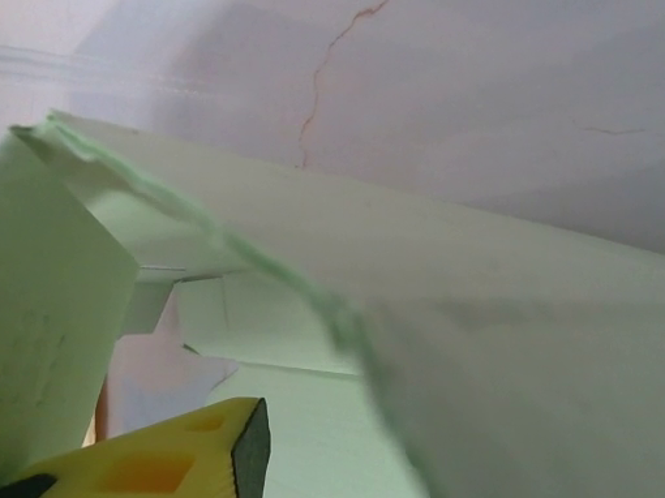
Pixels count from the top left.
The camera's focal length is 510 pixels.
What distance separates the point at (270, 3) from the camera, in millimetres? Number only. 183
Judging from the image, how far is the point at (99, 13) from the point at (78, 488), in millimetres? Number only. 317
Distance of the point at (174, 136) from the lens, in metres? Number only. 0.25
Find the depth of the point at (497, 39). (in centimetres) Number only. 12
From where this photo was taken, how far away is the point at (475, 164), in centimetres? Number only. 13
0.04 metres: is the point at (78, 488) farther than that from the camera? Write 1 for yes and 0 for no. 1
